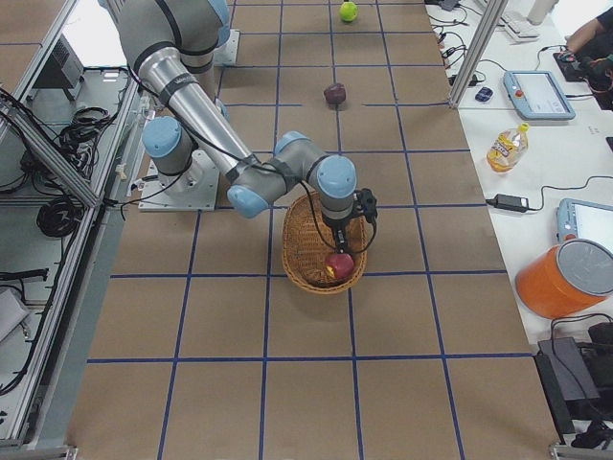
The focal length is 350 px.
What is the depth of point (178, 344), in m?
0.967
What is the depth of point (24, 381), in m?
1.518
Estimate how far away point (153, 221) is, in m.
1.156
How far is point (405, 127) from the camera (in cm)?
135.6
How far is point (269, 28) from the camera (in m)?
1.687
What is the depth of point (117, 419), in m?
0.876
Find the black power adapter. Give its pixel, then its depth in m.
(517, 203), 1.255 m
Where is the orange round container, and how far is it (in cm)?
(569, 278), 91.6 cm
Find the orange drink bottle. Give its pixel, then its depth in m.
(510, 146), 1.251 m
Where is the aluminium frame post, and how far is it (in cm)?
(470, 70), 125.5 cm
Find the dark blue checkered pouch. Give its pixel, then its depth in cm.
(484, 94), 152.6 cm
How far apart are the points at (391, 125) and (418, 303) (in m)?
0.702
